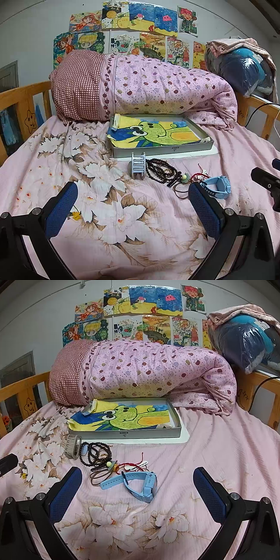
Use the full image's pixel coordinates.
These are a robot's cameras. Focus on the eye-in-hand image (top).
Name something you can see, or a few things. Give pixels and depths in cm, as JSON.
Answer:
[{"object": "rolled pink dotted quilt", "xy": [152, 90], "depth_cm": 50.1}, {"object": "light blue watch", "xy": [218, 187], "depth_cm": 26.1}, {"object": "shallow grey tray", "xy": [161, 149], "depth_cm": 37.5}]

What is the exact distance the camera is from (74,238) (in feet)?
0.485

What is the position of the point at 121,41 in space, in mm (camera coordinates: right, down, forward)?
(-151, -891, 948)

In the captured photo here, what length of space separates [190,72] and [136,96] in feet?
1.018

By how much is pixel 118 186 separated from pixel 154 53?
1239 mm

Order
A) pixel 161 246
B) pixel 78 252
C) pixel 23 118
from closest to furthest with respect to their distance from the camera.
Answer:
pixel 78 252 → pixel 161 246 → pixel 23 118

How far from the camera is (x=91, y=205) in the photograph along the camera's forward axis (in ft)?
0.706

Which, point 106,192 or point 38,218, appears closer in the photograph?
point 38,218

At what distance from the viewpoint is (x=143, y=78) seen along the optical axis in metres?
0.517

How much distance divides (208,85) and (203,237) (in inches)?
22.37

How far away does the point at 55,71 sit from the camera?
553mm

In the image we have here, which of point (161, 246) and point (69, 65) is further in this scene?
point (69, 65)

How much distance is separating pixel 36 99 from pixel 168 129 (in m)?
1.282

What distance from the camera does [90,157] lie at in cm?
34.4

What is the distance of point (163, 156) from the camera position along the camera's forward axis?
0.382m

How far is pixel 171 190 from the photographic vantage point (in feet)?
0.873

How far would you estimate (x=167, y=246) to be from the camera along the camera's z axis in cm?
15.3

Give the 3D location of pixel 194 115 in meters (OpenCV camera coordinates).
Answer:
(0.275, -0.126, 0.619)
